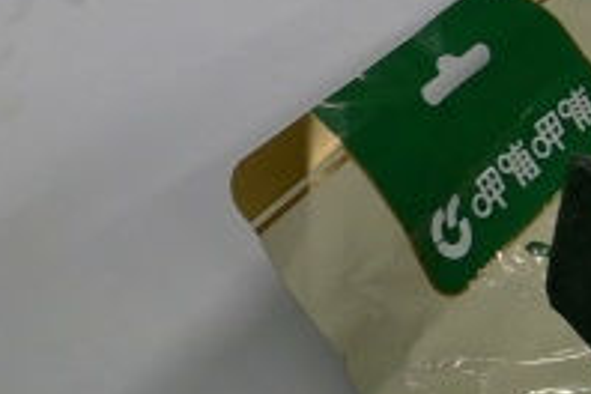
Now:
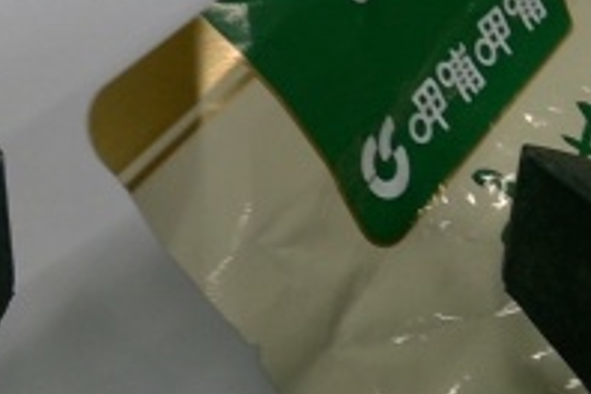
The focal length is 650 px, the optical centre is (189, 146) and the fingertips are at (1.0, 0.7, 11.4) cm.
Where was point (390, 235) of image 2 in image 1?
[453, 287]
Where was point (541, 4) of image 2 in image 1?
out of view
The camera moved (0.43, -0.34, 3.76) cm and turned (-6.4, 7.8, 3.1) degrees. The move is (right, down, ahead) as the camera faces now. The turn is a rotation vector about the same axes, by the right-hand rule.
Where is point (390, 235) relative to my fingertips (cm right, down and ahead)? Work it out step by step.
Same point in image 1: (453, 287)
Lens distortion: small
Without the rotation = (453, 287) rotated by (6.4, -7.8, -3.1) degrees = (356, 197)
Disparity in y = 197 - 235 = -38 px
Pixels from centre = 197 - 146 = 51 px
Depth = (focal length * move down - pixels from centre * move ahead) / disparity = (650 * (-0.34) - 51 * 3.76) / (-38) = (-221 - 191.76) / (-38) = -412.76 / (-38) = 10.9 cm
Right of the camera = (x - centre x) * depth / focal length = (390 - 189) * 10.9 / 650 = 3.4 cm
Down from the camera = (y - centre y) * depth / focal length = (235 - 146) * 10.9 / 650 = 1.5 cm
From the fingertips = (right, down, depth) - fingertips = (3.4, 1.5, 10.9) - (1.0, 0.7, 11.4) = (2.4, 0.8, -0.5) cm
Would the fingertips close on that exact spot? maybe
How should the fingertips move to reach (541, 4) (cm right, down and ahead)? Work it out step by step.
Same point in image 1: out of view, so can't triangulate
Depth: about 12.7 cm
Right of the camera = (x - centre x) * depth / focal length = (541 - 189) * 12.7 / 650 = 6.9 cm
Down from the camera = (y - centre y) * depth / focal length = (4 - 146) * 12.7 / 650 = -2.8 cm
From the fingertips = (right, down, depth) - fingertips = (6.9, -2.8, 12.7) - (1.0, 0.7, 11.4) = (5.9, -3.5, 1.3) cm
Would the fingertips close on that exact spot? no
